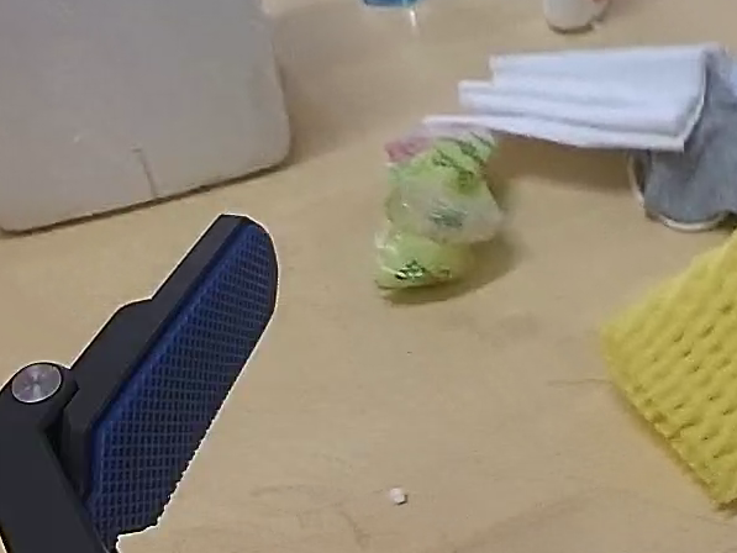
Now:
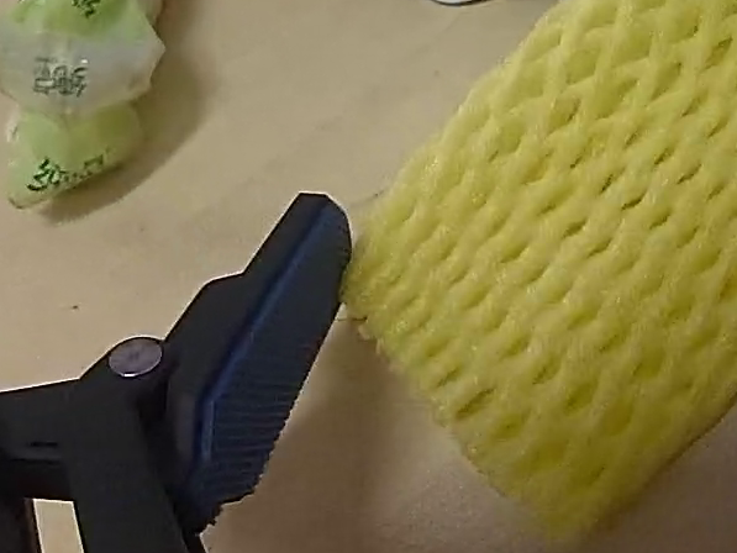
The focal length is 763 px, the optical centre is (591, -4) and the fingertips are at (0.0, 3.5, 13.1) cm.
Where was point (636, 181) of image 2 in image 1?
out of view
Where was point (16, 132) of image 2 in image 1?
[387, 243]
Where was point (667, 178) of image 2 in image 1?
out of view
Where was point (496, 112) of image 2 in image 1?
[708, 274]
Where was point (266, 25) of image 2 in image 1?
[555, 219]
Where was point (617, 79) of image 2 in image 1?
out of view
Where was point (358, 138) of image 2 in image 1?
[616, 293]
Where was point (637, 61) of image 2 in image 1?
out of view
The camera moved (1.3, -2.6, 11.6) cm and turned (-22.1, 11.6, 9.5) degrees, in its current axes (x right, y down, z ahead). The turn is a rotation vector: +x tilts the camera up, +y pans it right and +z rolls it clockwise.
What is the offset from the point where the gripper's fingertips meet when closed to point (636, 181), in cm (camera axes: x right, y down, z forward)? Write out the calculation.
Match in image 1: out of view, so can't triangulate
Depth by eye ≈ 11.4 cm
Right of the camera = (x − centre x) × depth / focal length = (636 − 591) × 11.4 / 763 = 0.7 cm
Down from the camera = (y − centre y) × depth / focal length = (181 − (-4)) × 11.4 / 763 = 2.8 cm
Offset = (right, down, depth) − fingertips = (0.7, 2.8, 11.4) − (0.0, 3.5, 13.1) = (0.7, -0.7, -1.7) cm
Between the fingers? maybe
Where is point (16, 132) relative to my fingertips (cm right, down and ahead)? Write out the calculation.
Match in image 1: (387, 243)
Lens distortion: too large to triangulate
Depth by eye ≈ 13.0 cm
Right of the camera ≈ -12.6 cm
Down from the camera ≈ 3.0 cm
Offset = (right, down, depth) − fingertips = (-12.6, 3.0, 13.0) − (0.0, 3.5, 13.1) = (-12.6, -0.5, -0.1) cm
Between the fingers? no
